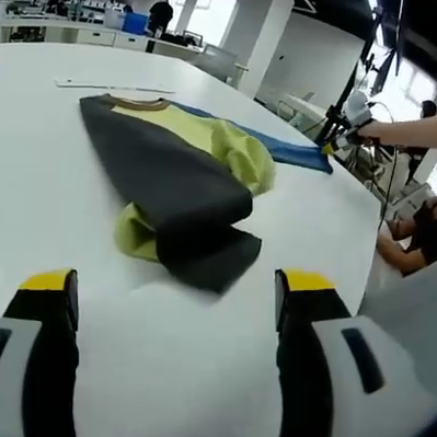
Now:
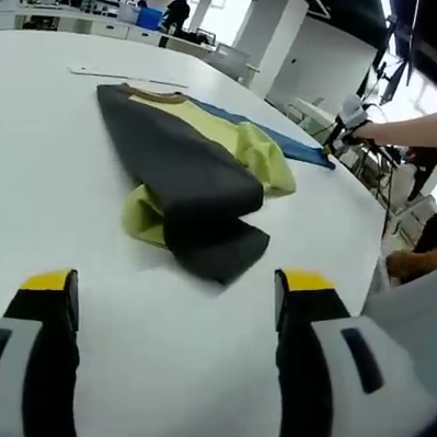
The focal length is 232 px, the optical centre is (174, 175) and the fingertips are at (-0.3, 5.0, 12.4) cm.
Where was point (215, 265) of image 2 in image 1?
[209, 274]
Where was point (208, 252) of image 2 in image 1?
[202, 263]
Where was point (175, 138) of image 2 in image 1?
[161, 149]
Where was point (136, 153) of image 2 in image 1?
[122, 168]
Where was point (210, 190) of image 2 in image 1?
[201, 202]
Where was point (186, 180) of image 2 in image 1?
[175, 193]
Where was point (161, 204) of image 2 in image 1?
[152, 220]
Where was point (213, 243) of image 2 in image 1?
[206, 254]
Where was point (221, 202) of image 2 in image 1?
[212, 213]
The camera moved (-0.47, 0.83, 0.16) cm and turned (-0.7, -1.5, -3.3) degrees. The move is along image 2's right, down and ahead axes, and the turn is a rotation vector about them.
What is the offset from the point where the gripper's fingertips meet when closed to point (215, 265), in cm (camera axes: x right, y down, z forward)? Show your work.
In image 1: (209, 274)
Lens distortion: small
With the camera's turn undone = (209, 274) rotated by (0.7, 1.5, 3.3) degrees = (209, 273)
Parallax in y = 273 - 265 = 8 px, too small to triangulate
Depth by eye: about 16.7 cm
Right of the camera: about 3.1 cm
Down from the camera: about 6.9 cm
Offset = (right, down, depth) - fingertips = (3.1, 6.9, 16.7) - (-0.3, 5.0, 12.4) = (3.4, 1.9, 4.3) cm
Between the fingers? no
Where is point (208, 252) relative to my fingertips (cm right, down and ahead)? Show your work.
In image 1: (202, 263)
Lens distortion: small
With the camera's turn undone = (202, 263) rotated by (0.7, 1.5, 3.3) degrees = (203, 262)
Parallax in y = 262 - 252 = 10 px
Pixels from centre = 262 - 175 = 87 px
Depth = (focal length * move down - pixels from centre * move ahead) / parallax = (232 * 0.83 - 87 * 0.16) / 10 = (192.56 - 13.92) / 10 = 178.64 / 10 = 17.9 cm
Right of the camera: about 2.8 cm
Down from the camera: about 6.3 cm
Offset = (right, down, depth) - fingertips = (2.8, 6.3, 17.9) - (-0.3, 5.0, 12.4) = (3.1, 1.3, 5.5) cm
Between the fingers? no
